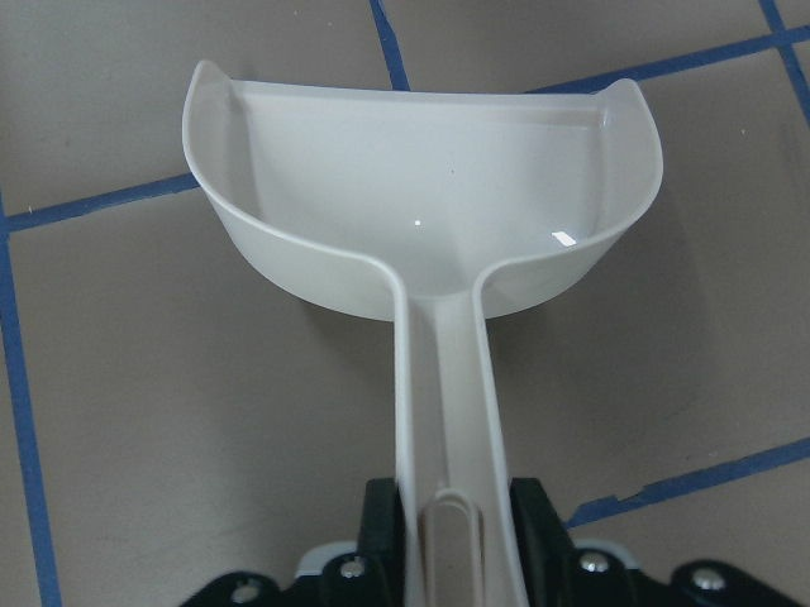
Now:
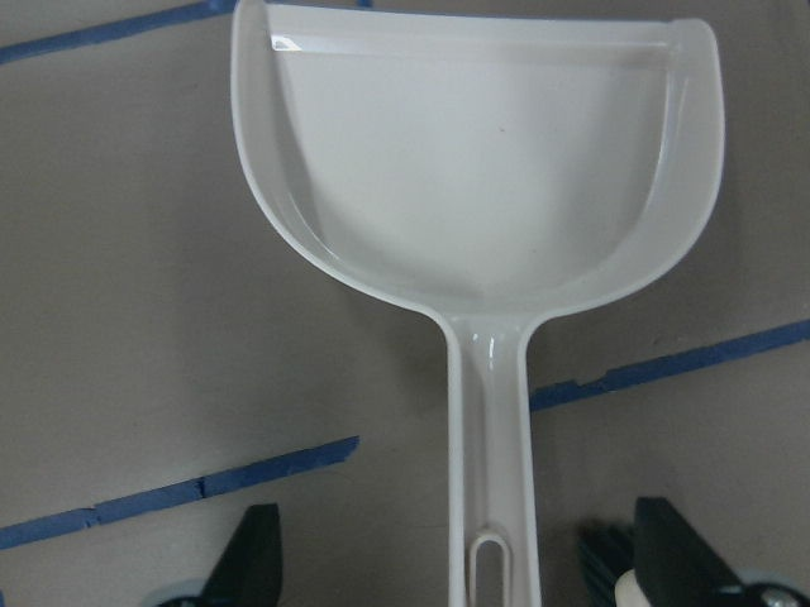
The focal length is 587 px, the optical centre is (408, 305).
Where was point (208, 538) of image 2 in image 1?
out of view
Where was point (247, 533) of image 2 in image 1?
on the gripper
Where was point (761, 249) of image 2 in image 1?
[780, 367]
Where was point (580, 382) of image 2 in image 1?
[620, 497]
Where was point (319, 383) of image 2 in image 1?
hidden
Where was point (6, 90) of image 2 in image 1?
[88, 236]
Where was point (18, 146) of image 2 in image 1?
[99, 287]
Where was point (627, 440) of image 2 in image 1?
[665, 552]
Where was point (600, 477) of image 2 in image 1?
hidden
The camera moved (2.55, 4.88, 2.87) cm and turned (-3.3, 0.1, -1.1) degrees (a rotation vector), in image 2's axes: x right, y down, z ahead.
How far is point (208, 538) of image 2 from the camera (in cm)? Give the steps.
In image 1: out of view, so can't triangulate
Estimated depth ~ 27.9 cm
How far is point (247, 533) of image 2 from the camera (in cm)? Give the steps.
In image 1: it moves with the camera, so can't triangulate
Estimated depth ~ 12.9 cm
